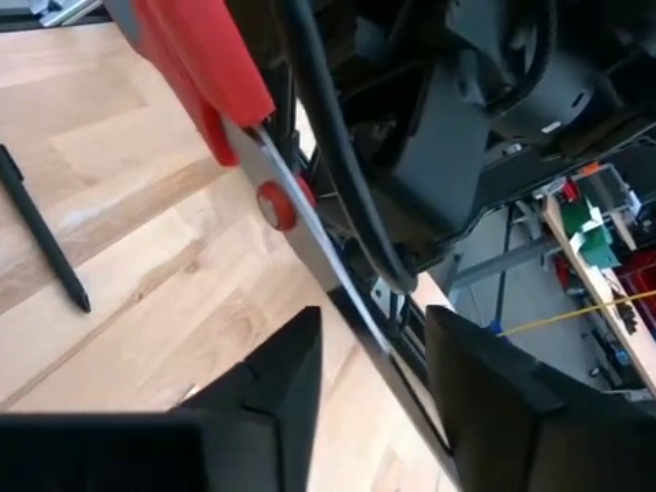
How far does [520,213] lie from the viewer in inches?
162.53

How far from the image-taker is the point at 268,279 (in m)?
0.444

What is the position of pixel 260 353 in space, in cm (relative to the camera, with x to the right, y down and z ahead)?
(-1.2, 1.9, 7.7)

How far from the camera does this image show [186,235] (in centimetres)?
39.3

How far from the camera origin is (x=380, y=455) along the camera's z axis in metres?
0.454

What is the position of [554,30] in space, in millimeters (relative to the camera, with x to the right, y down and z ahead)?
(76, -73, 149)

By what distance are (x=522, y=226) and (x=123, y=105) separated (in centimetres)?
421.7

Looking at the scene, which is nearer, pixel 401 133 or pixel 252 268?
pixel 401 133

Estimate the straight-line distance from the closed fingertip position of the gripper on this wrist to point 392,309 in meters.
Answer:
0.439

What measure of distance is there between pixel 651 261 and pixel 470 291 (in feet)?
8.212

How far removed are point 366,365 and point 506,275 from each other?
3278mm

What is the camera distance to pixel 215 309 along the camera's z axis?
383 mm

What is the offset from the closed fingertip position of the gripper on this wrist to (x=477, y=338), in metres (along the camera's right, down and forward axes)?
(0.018, -0.002, -0.025)

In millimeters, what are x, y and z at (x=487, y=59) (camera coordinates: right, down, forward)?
(50, -58, 138)

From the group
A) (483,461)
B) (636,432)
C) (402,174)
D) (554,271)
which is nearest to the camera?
(636,432)

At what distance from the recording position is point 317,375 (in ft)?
0.298

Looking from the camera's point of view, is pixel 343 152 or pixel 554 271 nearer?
pixel 343 152

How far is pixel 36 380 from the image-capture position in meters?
0.267

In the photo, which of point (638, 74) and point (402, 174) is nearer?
point (402, 174)

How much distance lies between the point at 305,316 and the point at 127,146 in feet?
1.157

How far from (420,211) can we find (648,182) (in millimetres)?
5049

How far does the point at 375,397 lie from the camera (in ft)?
1.590

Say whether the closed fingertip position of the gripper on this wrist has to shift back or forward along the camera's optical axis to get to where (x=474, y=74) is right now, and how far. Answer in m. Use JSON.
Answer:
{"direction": "forward", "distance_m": 0.032}

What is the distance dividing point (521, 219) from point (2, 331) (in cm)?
435.4

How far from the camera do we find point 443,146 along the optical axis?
132 millimetres

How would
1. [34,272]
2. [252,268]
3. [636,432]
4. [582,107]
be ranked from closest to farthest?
[636,432] → [582,107] → [34,272] → [252,268]

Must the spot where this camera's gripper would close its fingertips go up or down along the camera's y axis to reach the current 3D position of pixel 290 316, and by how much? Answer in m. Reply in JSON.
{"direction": "down", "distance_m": 0.051}
